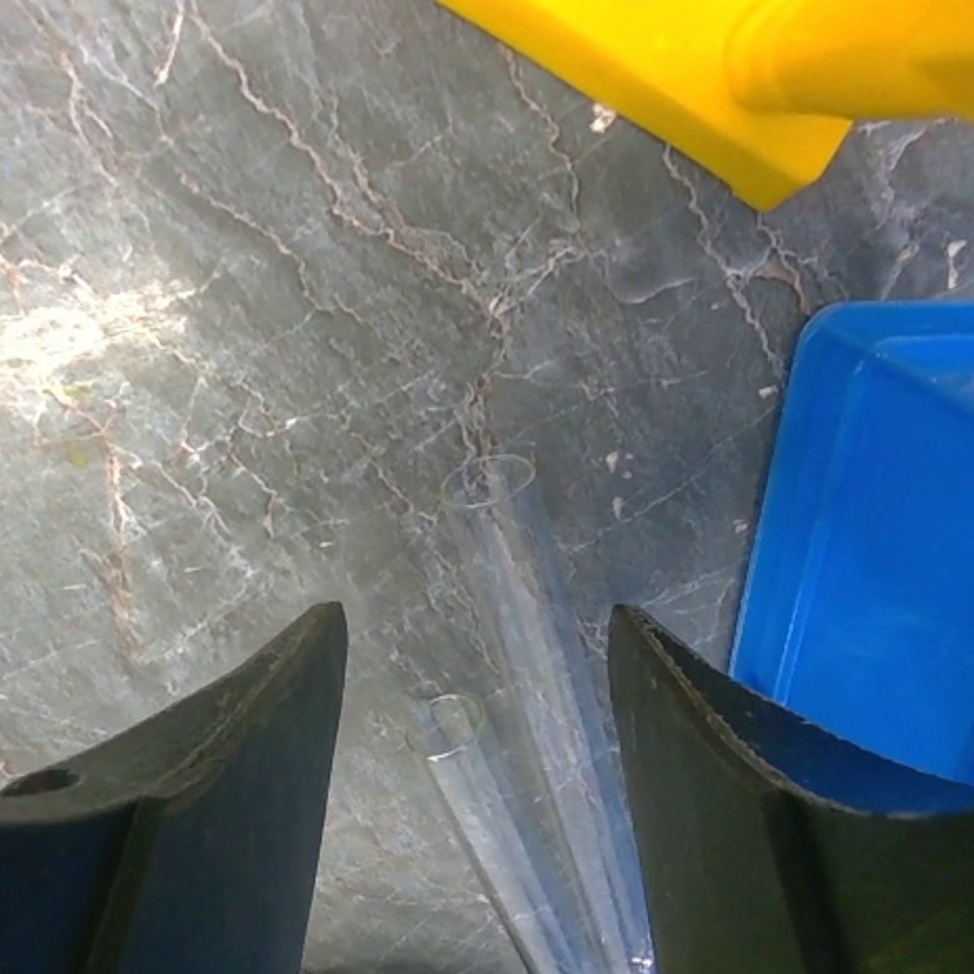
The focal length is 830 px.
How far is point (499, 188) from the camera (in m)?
0.134
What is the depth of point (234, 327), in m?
0.138
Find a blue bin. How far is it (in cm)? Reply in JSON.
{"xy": [956, 594], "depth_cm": 11.9}
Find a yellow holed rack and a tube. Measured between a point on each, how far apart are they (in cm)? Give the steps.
Yellow holed rack: pixel (754, 85), depth ≈ 11.4 cm
Tube: pixel (463, 758), depth ≈ 19.4 cm
Difference in the image plane ≈ 12.6 cm
Depth difference = 19.4 - 11.4 = 8.0 cm
Distance = √(difference in the image plane² + depth difference²) = √(12.6² + 8.0²) = 14.9 cm
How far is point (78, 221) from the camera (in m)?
0.126
